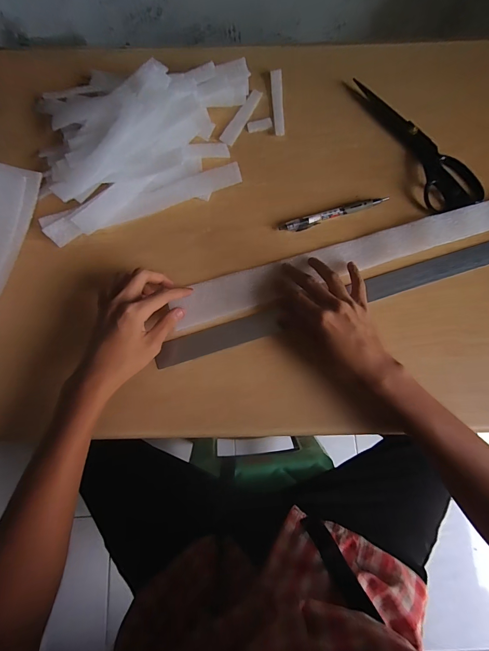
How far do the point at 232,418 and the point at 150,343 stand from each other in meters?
0.12

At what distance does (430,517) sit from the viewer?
465 mm

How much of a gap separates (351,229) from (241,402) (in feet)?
0.84

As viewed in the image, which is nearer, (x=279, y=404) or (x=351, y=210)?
(x=279, y=404)

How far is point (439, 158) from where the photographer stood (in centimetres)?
42.9

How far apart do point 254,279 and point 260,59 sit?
37.0 cm

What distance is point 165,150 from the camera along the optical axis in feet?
1.36

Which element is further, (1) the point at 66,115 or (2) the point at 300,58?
(2) the point at 300,58

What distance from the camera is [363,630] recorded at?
263 mm

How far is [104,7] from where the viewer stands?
0.91 m

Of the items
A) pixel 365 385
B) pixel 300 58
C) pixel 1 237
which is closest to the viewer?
pixel 365 385

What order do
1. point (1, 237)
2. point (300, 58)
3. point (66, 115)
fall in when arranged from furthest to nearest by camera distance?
point (300, 58), point (66, 115), point (1, 237)

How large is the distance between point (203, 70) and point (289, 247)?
0.27 m

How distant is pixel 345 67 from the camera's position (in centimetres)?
48.6

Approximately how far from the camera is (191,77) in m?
0.43

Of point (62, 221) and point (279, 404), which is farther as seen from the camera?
point (62, 221)

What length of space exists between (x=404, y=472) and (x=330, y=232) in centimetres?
39.0

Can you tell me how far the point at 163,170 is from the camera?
41.8cm

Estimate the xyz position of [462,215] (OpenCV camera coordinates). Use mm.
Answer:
(279, -142, 413)

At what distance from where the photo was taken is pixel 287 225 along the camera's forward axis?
41.8 cm

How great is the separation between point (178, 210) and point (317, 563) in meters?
0.47

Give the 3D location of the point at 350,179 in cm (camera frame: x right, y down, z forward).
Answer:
(14.2, -19.5, 43.1)

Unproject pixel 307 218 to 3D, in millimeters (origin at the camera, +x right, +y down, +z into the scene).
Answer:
(81, -138, 415)
